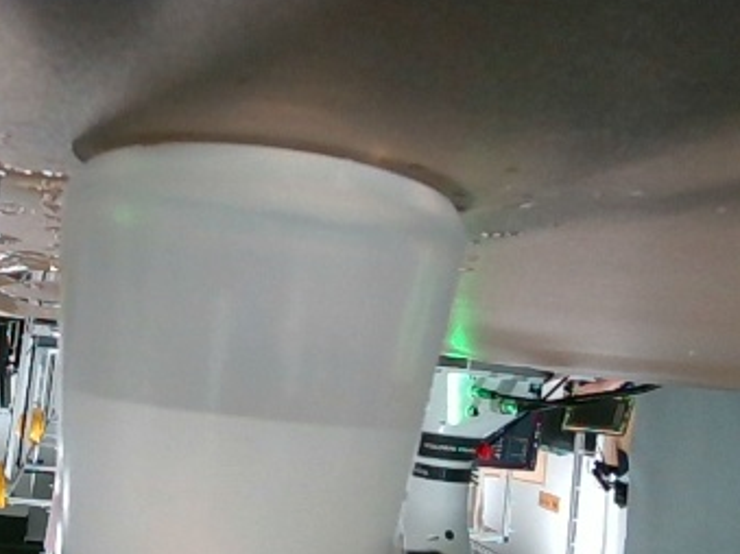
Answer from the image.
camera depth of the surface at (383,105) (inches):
3.9
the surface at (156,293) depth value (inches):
4.8
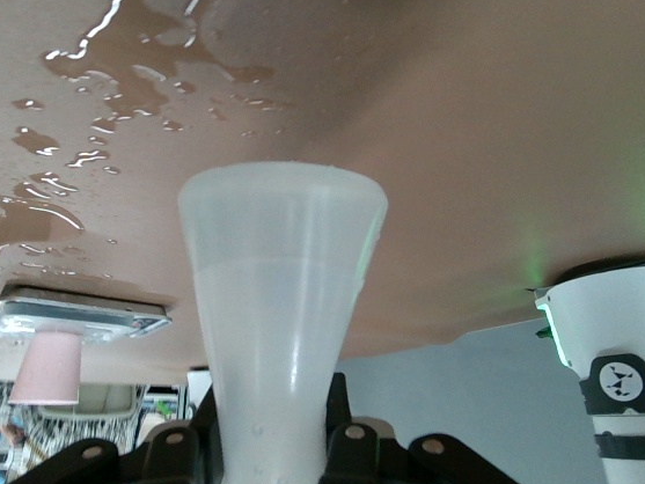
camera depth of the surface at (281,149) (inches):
10.7
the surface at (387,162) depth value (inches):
11.5
